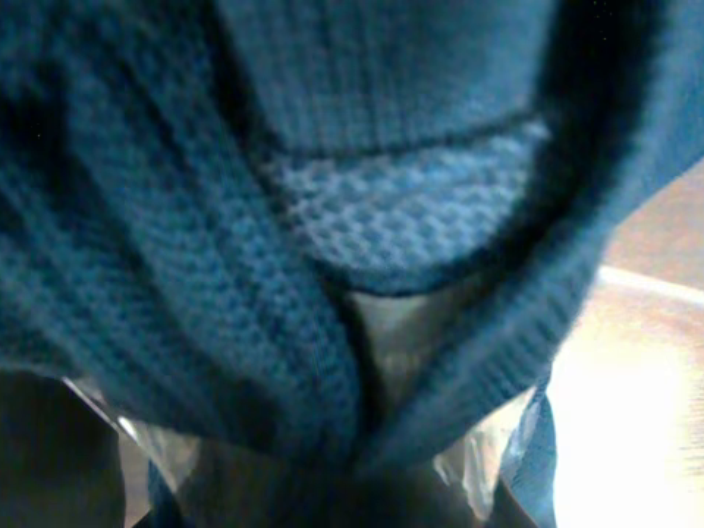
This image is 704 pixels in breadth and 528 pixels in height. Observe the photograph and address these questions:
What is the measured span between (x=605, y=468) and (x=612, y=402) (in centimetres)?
3.6

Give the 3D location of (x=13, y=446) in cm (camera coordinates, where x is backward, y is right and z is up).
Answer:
(-15.1, -11.5, -6.3)

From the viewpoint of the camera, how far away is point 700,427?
26.7cm

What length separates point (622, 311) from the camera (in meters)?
0.252

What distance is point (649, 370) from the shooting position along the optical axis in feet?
0.847

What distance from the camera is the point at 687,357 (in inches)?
10.27

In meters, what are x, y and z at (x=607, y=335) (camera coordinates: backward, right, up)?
(-0.252, 0.128, -0.036)

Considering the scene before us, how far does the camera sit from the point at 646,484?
0.266 metres

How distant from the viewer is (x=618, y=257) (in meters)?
0.248

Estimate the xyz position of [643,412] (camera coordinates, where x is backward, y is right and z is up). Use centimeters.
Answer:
(-26.0, 15.0, -7.7)

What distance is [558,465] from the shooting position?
10.05 inches

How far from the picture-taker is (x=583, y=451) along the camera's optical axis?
0.842 feet

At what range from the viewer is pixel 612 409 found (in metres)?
0.257
